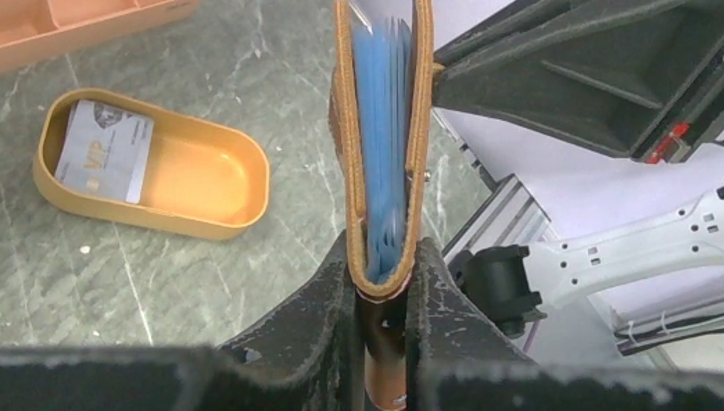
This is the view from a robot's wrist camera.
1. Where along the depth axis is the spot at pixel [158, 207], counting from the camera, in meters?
0.550 m
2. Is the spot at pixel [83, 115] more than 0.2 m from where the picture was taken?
yes
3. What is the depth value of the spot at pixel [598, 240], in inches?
21.4 in
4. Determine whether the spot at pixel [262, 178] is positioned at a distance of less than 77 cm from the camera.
yes
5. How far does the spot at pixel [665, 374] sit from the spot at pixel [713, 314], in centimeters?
86.9 cm
